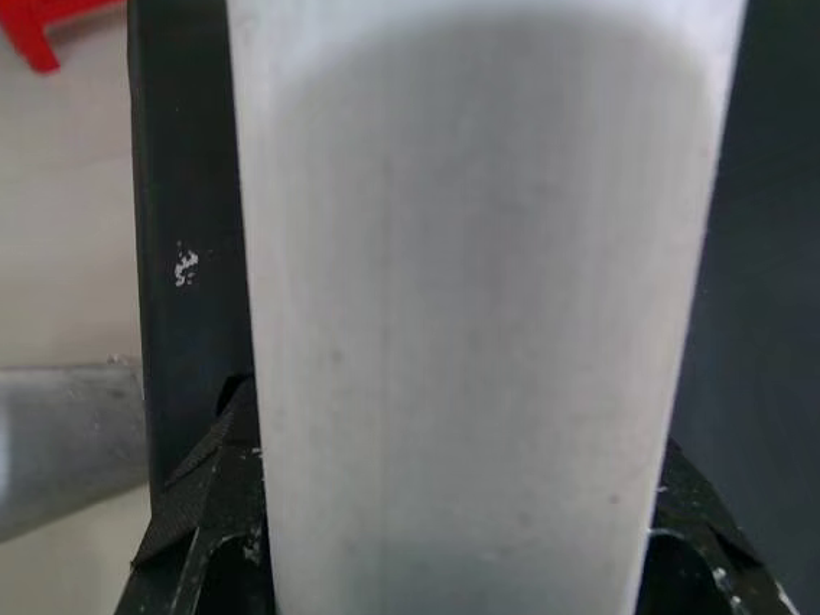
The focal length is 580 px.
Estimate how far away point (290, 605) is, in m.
0.060
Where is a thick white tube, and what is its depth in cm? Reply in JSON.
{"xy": [471, 407], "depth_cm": 5.0}
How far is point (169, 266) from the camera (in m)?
0.144
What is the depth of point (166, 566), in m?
0.061
